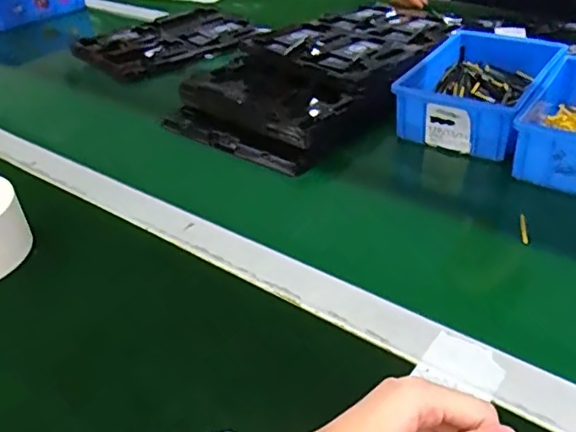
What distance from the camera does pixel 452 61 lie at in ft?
2.451

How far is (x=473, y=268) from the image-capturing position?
2.372 feet

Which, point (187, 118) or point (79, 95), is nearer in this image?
point (187, 118)

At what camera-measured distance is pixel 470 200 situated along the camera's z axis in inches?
25.19

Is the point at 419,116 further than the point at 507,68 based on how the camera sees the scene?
No

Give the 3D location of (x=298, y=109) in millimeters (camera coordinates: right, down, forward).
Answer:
(13, -138, 749)

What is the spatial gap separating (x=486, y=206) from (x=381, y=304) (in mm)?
257

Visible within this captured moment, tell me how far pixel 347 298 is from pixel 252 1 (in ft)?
2.817

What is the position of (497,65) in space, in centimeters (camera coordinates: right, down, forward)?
(27.6, -19.8, 75.4)

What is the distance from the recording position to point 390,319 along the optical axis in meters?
0.420

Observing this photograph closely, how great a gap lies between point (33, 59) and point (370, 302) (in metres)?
1.008

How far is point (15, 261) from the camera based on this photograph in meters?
0.500

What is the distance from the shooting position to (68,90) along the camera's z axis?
1331 millimetres

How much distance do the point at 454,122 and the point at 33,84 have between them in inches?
39.75

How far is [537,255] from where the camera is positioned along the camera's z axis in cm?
64.6

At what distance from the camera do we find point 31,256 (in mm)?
519

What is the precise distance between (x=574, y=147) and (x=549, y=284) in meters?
0.202

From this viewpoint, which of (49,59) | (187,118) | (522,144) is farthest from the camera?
(49,59)

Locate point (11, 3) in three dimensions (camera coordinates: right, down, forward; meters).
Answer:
(-0.525, -0.403, 1.109)

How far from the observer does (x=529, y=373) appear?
0.374 m

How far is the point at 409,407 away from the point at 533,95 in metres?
0.425

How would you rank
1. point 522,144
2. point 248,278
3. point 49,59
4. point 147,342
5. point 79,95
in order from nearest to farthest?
point 147,342
point 248,278
point 522,144
point 49,59
point 79,95

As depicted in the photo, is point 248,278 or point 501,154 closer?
point 248,278
